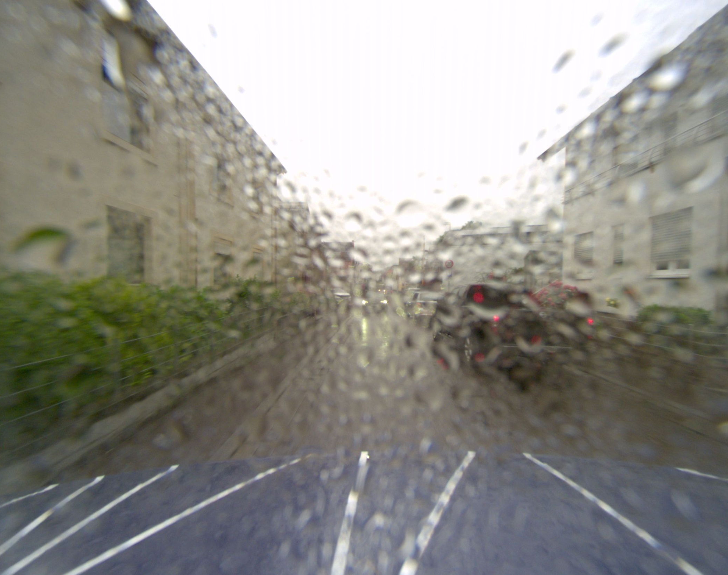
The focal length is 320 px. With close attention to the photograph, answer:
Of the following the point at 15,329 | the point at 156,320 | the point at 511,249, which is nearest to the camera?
the point at 15,329

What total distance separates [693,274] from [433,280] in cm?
3798

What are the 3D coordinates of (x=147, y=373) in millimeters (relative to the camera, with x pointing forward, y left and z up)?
(3764, 2585, -1024)

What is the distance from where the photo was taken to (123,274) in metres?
6.55

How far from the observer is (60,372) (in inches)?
104

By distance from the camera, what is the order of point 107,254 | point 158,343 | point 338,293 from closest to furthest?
1. point 158,343
2. point 107,254
3. point 338,293

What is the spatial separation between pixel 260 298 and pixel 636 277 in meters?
9.67

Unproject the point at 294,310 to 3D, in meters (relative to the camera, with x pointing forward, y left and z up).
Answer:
(12.79, 2.83, -0.96)

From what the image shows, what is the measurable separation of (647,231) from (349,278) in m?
36.0

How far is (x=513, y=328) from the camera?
5.22 meters

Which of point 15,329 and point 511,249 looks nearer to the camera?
point 15,329

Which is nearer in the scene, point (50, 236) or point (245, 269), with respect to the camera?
point (50, 236)

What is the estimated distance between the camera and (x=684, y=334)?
5.78 metres

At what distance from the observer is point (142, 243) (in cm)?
648

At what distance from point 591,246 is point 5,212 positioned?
43.1 ft

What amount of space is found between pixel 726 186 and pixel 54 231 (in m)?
11.5

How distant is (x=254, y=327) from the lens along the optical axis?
8.21 m

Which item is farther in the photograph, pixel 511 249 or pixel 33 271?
pixel 511 249

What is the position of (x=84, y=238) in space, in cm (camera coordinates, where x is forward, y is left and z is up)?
(513, 451, 78)

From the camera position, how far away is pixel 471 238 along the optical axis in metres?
29.9

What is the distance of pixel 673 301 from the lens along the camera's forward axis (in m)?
7.04

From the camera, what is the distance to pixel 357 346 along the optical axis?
926cm

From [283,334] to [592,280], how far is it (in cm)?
967
